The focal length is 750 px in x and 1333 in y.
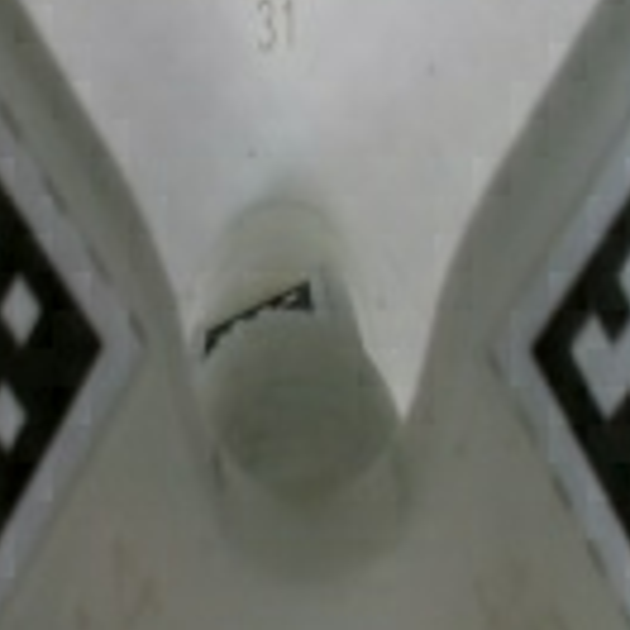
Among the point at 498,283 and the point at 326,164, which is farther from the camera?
the point at 326,164

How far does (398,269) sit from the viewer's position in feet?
0.574

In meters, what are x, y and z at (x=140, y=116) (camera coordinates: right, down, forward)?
(-0.038, -0.025, 0.165)

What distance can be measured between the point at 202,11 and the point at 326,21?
0.027m

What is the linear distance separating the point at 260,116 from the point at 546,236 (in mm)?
117

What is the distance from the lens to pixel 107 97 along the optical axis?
164 mm

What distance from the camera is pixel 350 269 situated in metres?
0.173

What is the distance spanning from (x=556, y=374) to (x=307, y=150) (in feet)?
0.382

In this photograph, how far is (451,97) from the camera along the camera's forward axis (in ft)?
0.560

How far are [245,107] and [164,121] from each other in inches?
0.71

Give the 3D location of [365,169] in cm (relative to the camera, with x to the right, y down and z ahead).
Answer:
(1.1, -1.8, 17.1)

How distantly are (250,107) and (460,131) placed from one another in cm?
4.7

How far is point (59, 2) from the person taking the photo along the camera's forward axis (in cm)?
16.0

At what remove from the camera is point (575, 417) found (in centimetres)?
5.7

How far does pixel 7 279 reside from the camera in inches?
2.05

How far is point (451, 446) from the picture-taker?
0.189ft

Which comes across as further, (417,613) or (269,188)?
(269,188)

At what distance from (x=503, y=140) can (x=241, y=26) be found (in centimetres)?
6.0

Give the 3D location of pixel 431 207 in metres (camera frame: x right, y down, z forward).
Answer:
(0.026, -0.014, 0.174)

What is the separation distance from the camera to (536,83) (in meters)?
0.172

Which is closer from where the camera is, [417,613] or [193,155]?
[417,613]
